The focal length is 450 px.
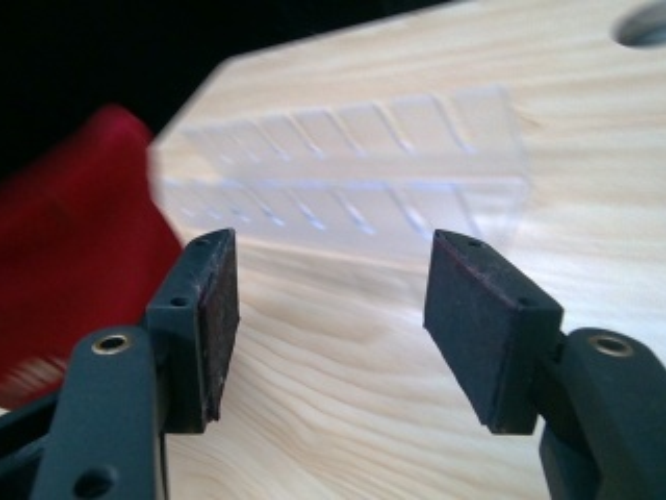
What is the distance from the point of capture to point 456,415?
211 millimetres

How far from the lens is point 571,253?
0.232 metres

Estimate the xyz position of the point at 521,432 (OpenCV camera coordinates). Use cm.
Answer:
(3.3, 3.2, 8.3)

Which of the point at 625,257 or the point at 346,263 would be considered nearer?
the point at 625,257

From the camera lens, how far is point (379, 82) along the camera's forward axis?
420 mm

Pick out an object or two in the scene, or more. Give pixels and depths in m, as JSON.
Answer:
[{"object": "tray", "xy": [346, 165], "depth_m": 0.345}]

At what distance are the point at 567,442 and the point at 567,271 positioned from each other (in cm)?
17.6

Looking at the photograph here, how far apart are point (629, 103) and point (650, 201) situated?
0.075 m

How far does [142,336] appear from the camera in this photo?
71 mm

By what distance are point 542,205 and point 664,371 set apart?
0.205 metres

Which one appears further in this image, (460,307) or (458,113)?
(458,113)

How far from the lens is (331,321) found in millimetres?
277

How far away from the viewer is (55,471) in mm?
46

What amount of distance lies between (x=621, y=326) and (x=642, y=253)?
38 millimetres

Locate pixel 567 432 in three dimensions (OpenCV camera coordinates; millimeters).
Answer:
(35, 27, 70)

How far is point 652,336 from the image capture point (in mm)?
194

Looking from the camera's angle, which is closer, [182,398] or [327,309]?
[182,398]

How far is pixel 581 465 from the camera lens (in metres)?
0.067
